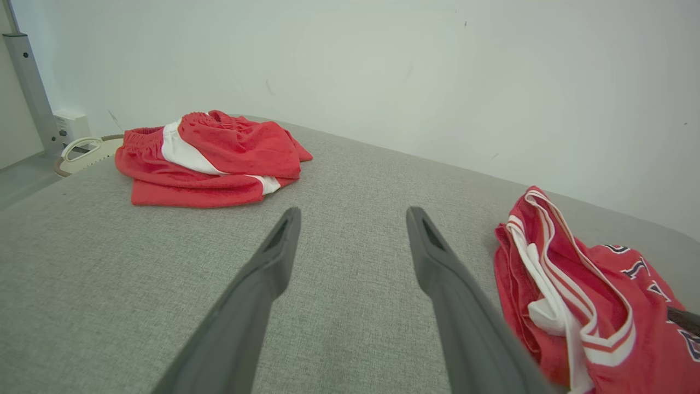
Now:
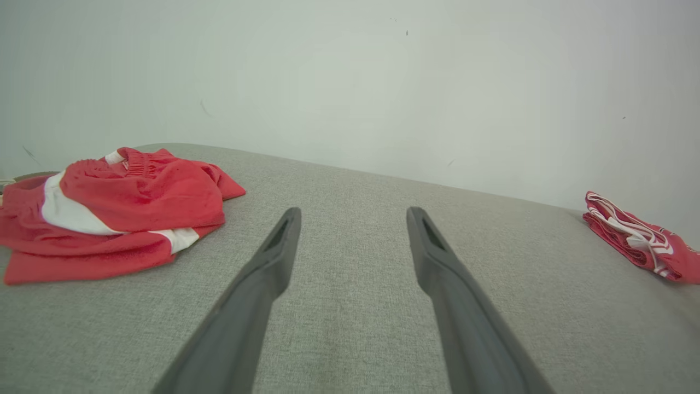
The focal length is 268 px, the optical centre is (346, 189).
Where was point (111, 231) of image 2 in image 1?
[216, 170]
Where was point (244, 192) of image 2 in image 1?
[311, 158]
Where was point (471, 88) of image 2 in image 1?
[527, 82]
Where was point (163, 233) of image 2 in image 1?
[256, 177]
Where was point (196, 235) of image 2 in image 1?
[278, 184]
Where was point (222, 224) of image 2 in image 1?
[297, 179]
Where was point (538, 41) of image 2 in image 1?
[602, 39]
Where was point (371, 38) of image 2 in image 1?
[431, 27]
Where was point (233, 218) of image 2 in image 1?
[304, 176]
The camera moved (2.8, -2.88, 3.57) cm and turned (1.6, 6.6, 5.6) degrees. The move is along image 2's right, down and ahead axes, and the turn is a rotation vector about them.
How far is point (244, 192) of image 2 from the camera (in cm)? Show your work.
In image 1: (311, 158)
Lens distortion: small
Without the rotation = (311, 158) rotated by (-1.6, -6.6, -5.6) degrees = (277, 170)
Disparity in x = 277 - 244 = 33 px
Pixels from centre = 277 - 346 = -69 px
Depth = (focal length * move right - pixels from centre * move ahead) / disparity = (268 * 2.8 - (-69) * 3.57) / 33 = (750.4 - (-246.33)) / 33 = 996.73 / 33 = 30.2 cm
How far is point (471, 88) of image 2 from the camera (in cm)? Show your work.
In image 1: (527, 82)
Lens distortion: small
Without the rotation = (527, 82) rotated by (-1.6, -6.6, -5.6) degrees = (474, 83)
Disparity in y = 83 - 88 = -5 px, too small to triangulate
Depth ≈ 54.2 cm
